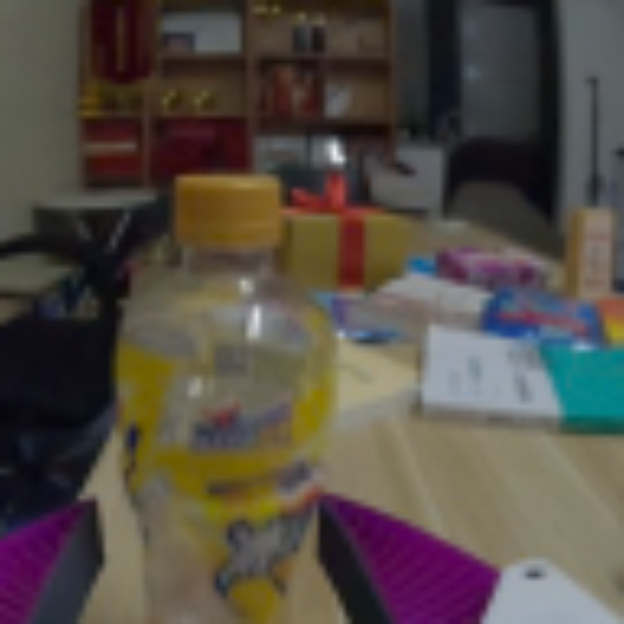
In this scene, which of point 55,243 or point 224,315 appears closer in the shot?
point 224,315

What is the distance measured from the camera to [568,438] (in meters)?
0.474

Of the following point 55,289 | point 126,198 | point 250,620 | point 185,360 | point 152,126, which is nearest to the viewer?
point 185,360

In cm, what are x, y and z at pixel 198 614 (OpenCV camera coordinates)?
(-3.4, 10.2, 16.9)

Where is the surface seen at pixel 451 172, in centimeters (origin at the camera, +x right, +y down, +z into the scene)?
(92.4, -88.2, 353.5)

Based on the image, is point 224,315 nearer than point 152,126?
Yes

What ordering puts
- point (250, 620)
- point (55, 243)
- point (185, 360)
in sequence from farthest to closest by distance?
point (55, 243) > point (250, 620) > point (185, 360)

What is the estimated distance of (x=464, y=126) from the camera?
11.347ft

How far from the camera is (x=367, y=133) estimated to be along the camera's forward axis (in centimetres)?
324.4

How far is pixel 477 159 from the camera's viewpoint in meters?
3.527

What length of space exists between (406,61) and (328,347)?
3.570 m

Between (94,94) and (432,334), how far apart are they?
2.921 metres

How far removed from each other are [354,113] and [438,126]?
0.621 metres

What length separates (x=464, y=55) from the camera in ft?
10.914

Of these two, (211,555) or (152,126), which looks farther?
(152,126)

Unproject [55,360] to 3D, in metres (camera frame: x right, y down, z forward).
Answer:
(-0.618, 0.124, 1.284)

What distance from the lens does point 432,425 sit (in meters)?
0.496

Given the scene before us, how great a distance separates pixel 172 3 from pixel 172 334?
10.971 feet

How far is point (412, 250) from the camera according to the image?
1294 millimetres

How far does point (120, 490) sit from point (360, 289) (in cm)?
55.2

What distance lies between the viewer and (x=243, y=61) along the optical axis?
3035mm

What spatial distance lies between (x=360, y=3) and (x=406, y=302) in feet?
9.212

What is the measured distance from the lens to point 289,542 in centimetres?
16.6
